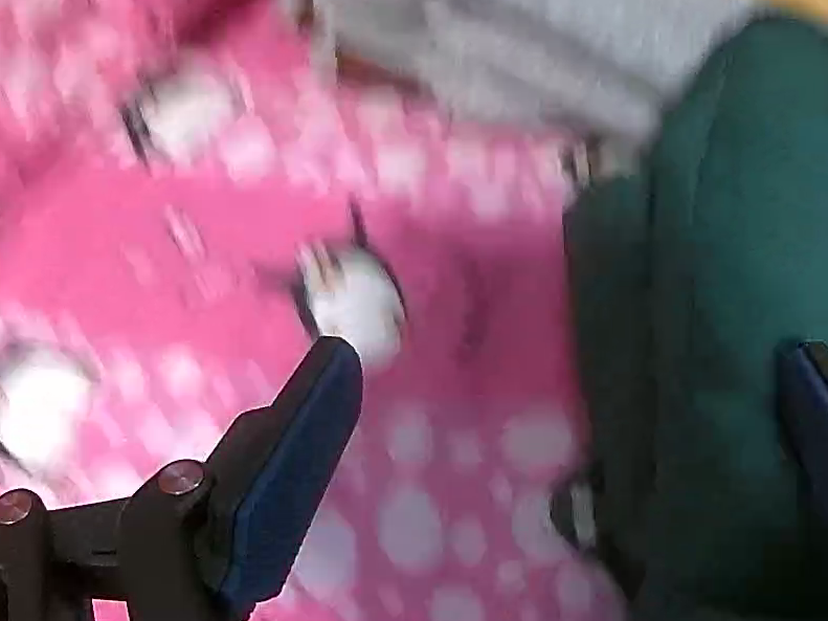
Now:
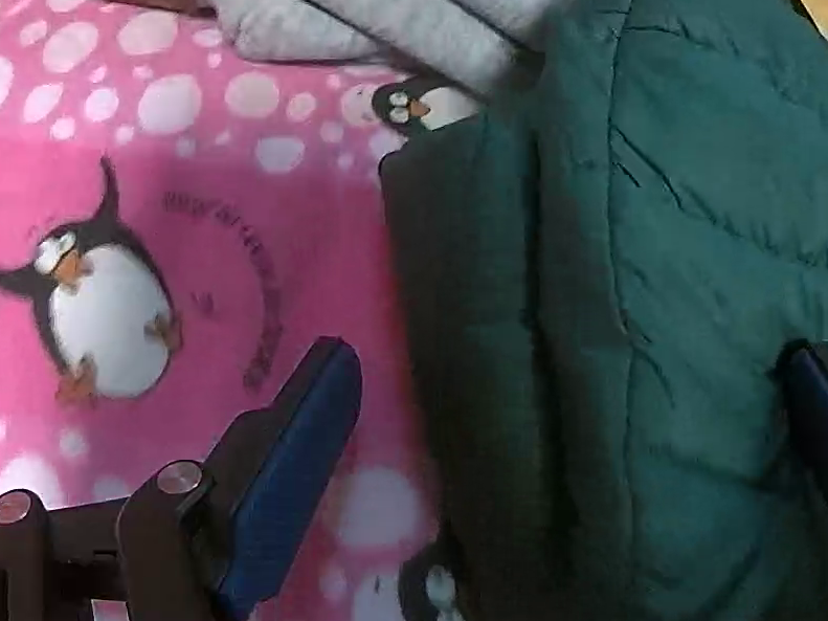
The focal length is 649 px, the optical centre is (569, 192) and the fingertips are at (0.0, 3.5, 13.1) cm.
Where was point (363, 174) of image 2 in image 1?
[551, 213]
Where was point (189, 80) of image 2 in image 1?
[415, 144]
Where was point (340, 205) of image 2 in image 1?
[534, 236]
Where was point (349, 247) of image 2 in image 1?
[540, 266]
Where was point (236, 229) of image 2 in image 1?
[453, 255]
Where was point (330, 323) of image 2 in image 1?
[525, 319]
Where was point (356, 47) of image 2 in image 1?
[546, 114]
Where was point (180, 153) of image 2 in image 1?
[411, 199]
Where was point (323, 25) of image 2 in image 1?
[520, 98]
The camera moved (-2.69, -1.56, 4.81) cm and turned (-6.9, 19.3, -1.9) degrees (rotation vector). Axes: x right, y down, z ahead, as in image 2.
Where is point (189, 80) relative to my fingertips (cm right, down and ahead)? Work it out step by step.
Same point in image 1: (415, 144)
Lens distortion: too large to triangulate
Estimated depth ≈ 15.8 cm
Right of the camera ≈ -10.7 cm
Down from the camera ≈ -3.1 cm
From the fingertips = (right, down, depth) − fingertips = (-10.7, -3.1, 15.8) − (0.0, 3.5, 13.1) = (-10.7, -6.6, 2.7) cm
Would closing now pinch that exact spot? no
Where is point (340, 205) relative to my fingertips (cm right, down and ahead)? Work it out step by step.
Same point in image 1: (534, 236)
Lens distortion: small
With the camera's turn undone = (534, 236) rotated by (6.9, -19.3, 1.9) degrees = (301, 152)
Disparity in y = 152 − 205 = -53 px
Pixels from centre = 152 − 192 = -40 px
Depth = (focal length × move down − pixels from centre × move ahead) / disparity = (649 × (-1.56) − (-40) × 4.81) / (-53) = (-1012.44 − (-192.4)) / (-53) = -820.04 / (-53) = 15.5 cm
Right of the camera ≈ -5.7 cm
Down from the camera ≈ 0.3 cm
From the fingertips = (right, down, depth) − fingertips = (-5.7, 0.3, 15.5) − (0.0, 3.5, 13.1) = (-5.7, -3.2, 2.4) cm
Would closing now pinch that exact spot? no
